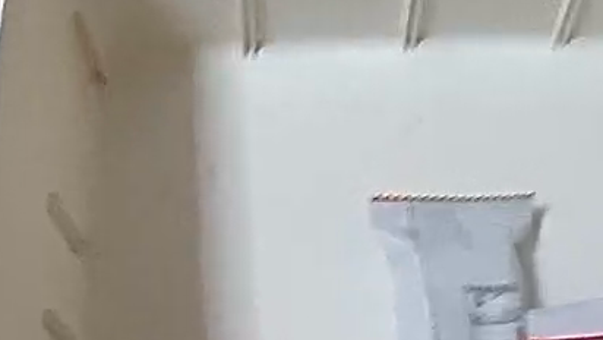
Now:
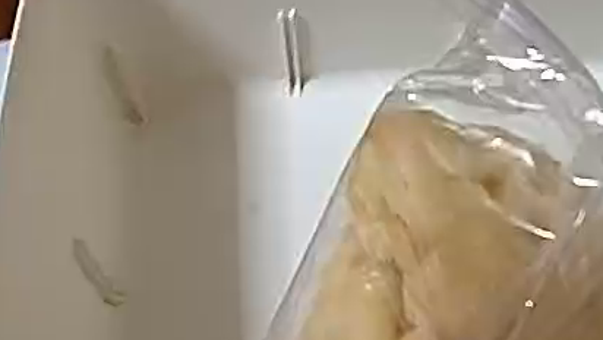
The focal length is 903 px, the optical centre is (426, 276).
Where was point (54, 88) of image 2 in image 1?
[32, 56]
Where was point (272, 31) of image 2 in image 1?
[231, 1]
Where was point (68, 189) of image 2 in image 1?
[44, 147]
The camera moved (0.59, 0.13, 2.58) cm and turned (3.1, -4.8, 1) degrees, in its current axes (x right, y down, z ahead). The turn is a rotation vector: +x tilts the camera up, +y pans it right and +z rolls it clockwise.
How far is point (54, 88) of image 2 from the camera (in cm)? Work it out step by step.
In image 1: (32, 56)
Lens distortion: too large to triangulate
Depth ≈ 22.6 cm
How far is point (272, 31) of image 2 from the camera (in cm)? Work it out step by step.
In image 1: (231, 1)
Lens distortion: too large to triangulate
Depth ≈ 28.5 cm
